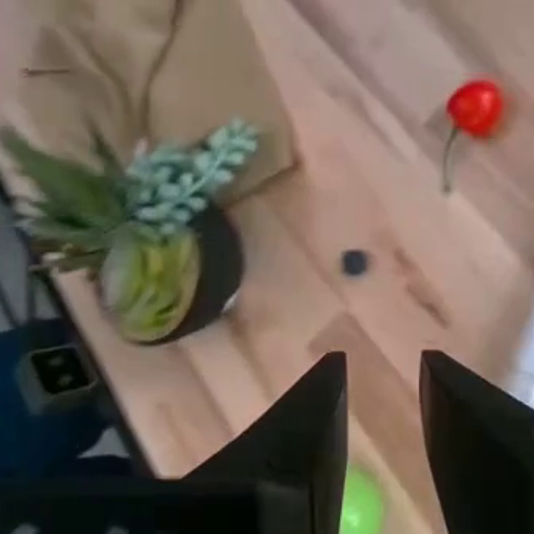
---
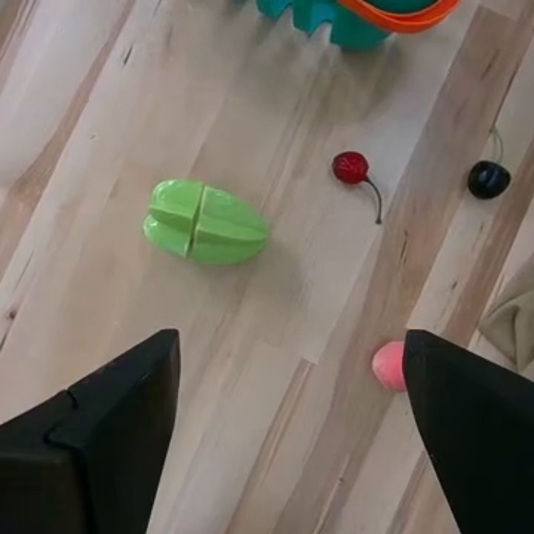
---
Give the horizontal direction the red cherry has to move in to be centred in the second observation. left
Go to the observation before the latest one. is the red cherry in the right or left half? right
